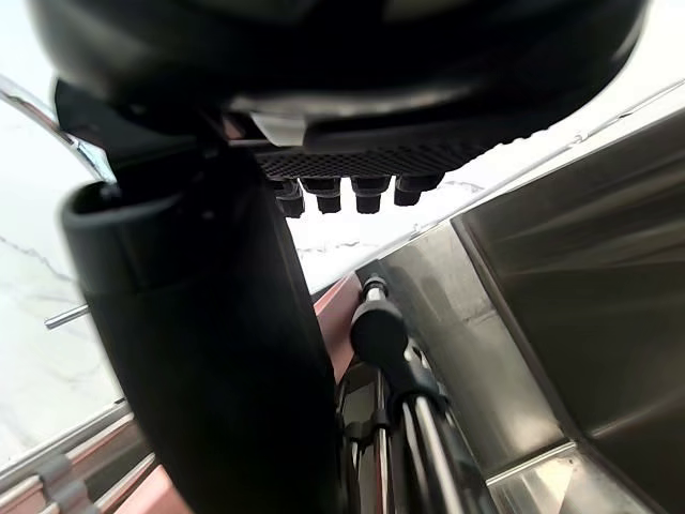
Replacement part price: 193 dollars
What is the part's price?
193 dollars
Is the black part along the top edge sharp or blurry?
Blurry
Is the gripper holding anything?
Nothing clearly visible
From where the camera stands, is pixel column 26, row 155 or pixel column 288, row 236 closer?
Pixel column 288, row 236
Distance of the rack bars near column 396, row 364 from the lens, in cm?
9.1 cm
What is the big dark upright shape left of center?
A black cylindrical tube
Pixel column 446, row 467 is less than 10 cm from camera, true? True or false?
True
